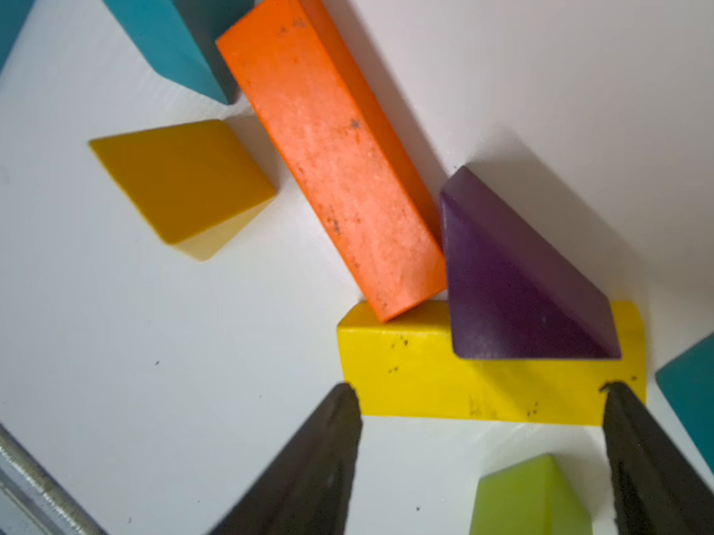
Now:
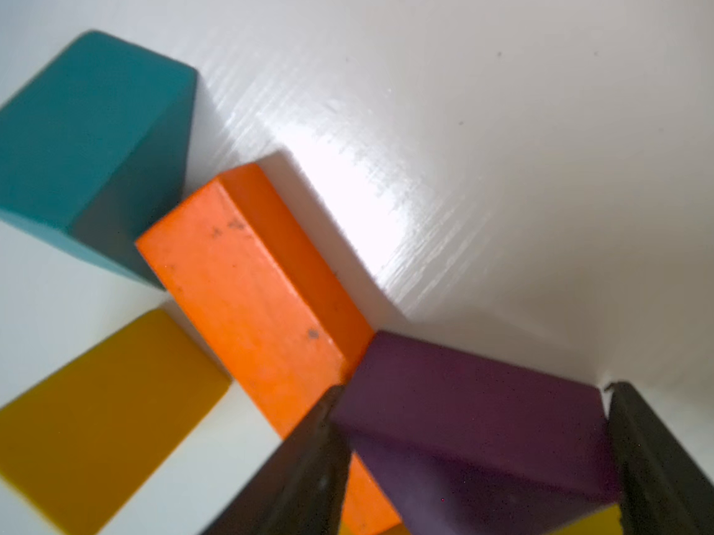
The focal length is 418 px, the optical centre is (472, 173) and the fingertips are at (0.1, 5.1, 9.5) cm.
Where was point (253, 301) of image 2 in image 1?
[308, 91]
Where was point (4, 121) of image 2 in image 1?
out of view
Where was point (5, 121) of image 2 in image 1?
out of view
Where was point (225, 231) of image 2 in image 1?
[290, 29]
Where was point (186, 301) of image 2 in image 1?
[253, 90]
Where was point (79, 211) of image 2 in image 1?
out of view
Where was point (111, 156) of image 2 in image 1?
out of view
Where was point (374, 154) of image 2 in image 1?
out of view
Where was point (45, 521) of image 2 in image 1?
[144, 219]
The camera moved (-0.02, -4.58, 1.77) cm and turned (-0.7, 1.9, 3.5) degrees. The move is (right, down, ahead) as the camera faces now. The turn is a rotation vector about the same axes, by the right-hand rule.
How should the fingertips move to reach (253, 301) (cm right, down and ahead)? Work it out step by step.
In image 1: (308, 91)
Lens distortion: small
Without the rotation = (308, 91) rotated by (0.7, -1.9, -3.5) degrees = (286, 95)
Shift in y = 95 - 301 = -206 px
Pixels from centre = 95 - 173 = -78 px
Depth = (focal length · move down - pixels from centre · move ahead) / shift = (418 · (-4.58) - (-78) · 1.77) / (-206) = (-1914.44 - (-138.06)) / (-206) = -1776.38 / (-206) = 8.6 cm
Right of the camera = (x - centre x) · depth / focal length = (253 - 472) · 8.6 / 418 = -4.5 cm
Down from the camera = (y - centre y) · depth / focal length = (301 - 173) · 8.6 / 418 = 2.6 cm
From the fingertips = (right, down, depth) - fingertips = (-4.5, 2.6, 8.6) - (0.1, 5.1, 9.5) = (-4.6, -2.5, -0.9) cm
Between the fingers? no
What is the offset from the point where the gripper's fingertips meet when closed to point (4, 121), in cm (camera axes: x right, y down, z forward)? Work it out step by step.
In image 1: out of view, so can't triangulate
Depth by eye ≈ 8.7 cm
Right of the camera = (x - centre x) · depth / focal length = (4 - 472) · 8.7 / 418 = -9.7 cm
Down from the camera = (y - centre y) · depth / focal length = (121 - 173) · 8.7 / 418 = -1.1 cm
From the fingertips = (right, down, depth) - fingertips = (-9.7, -1.1, 8.7) - (0.1, 5.1, 9.5) = (-9.8, -6.2, -0.8) cm
Between the fingers? no
